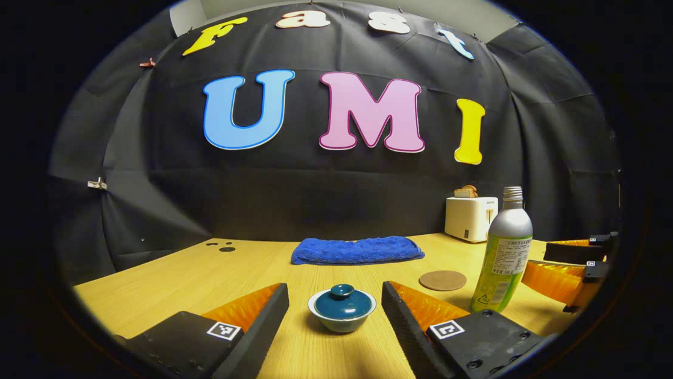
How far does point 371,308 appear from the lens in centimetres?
17.4

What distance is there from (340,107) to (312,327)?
0.64 m

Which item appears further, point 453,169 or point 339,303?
point 453,169

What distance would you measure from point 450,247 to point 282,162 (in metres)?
0.61

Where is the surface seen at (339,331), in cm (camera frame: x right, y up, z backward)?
(0.4, -18.7, -16.7)

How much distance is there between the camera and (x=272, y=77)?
0.53 metres

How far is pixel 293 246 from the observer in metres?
0.61

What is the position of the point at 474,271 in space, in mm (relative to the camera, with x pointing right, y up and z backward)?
(293, -191, -293)

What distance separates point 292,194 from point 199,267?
0.38 m

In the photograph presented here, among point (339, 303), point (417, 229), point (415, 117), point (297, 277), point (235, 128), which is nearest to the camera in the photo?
point (339, 303)

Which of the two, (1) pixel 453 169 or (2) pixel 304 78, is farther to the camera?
(1) pixel 453 169

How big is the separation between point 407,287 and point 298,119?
1.920ft

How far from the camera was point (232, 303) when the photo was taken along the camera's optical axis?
9.2 cm

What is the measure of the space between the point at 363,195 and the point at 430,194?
0.26 m

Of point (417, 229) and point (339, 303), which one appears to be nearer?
point (339, 303)

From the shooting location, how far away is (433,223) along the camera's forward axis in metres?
0.68

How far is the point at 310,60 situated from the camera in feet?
1.79

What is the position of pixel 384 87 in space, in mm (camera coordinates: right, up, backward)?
(168, 408, -579)

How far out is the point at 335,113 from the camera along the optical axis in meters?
0.57

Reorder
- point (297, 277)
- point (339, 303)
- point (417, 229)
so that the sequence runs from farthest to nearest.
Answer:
point (417, 229) → point (297, 277) → point (339, 303)

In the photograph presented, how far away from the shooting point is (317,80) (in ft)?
1.83

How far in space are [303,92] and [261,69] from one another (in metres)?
0.20

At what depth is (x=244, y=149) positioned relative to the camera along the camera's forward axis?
56.2 centimetres
